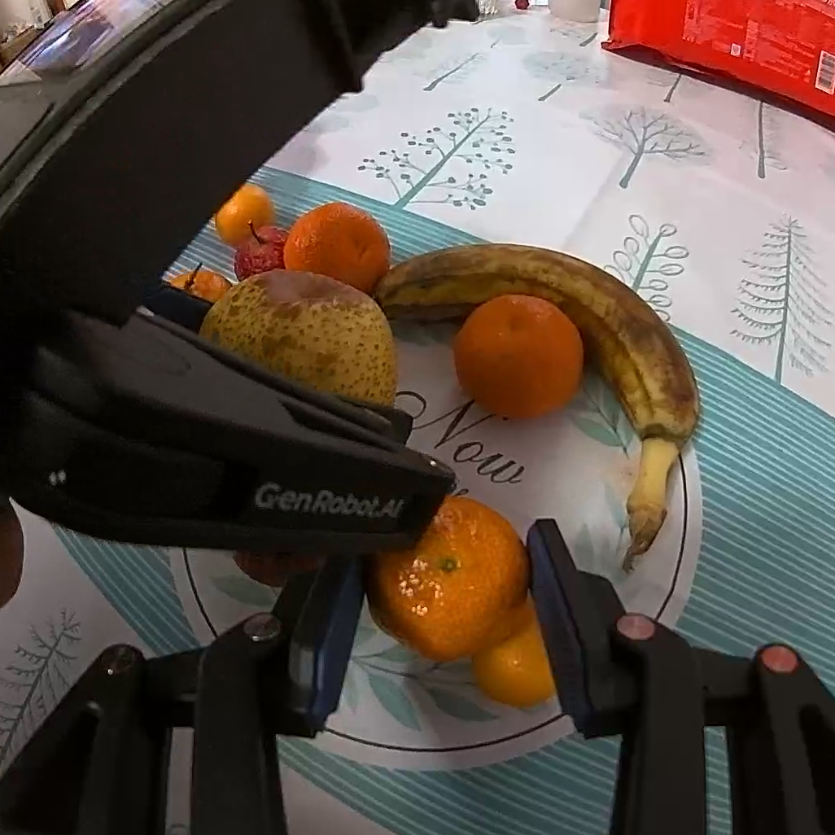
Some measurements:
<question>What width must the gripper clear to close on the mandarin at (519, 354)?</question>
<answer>4.5 cm</answer>
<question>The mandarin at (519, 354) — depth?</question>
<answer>16.2 cm</answer>
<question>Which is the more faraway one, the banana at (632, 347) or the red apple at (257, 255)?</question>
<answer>The red apple</answer>
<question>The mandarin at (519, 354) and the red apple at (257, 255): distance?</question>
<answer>12.3 cm</answer>
